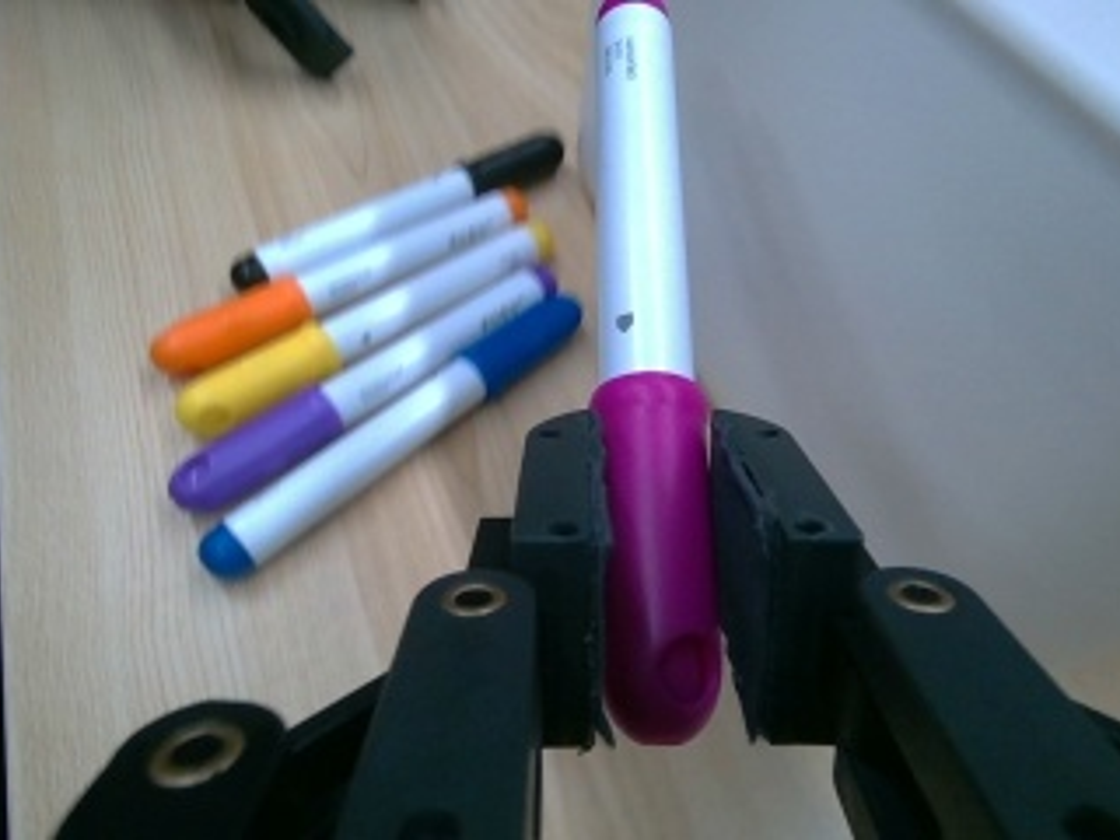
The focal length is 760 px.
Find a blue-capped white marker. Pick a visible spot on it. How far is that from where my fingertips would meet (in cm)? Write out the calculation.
Where the fingertips would meet: at (650, 465), depth ≈ 11.2 cm
Blue-capped white marker: at (474, 376), depth ≈ 22.9 cm
Ahead = object depth - fingertip depth = 22.9 - 11.2 = 11.7 cm
Right of the fingertips ≈ -4.4 cm
Down from the fingertips ≈ -2.0 cm
Straight-line distance = sqrt(ahead^2 + right^2 + down^2) = sqrt(11.7^2 + (-4.4)^2 + (-2.0)^2) = 12.7 cm
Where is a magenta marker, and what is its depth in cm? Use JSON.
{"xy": [649, 411], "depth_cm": 10.9}
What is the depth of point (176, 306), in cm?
24.6
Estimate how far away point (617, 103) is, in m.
0.16
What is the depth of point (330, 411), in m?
0.21
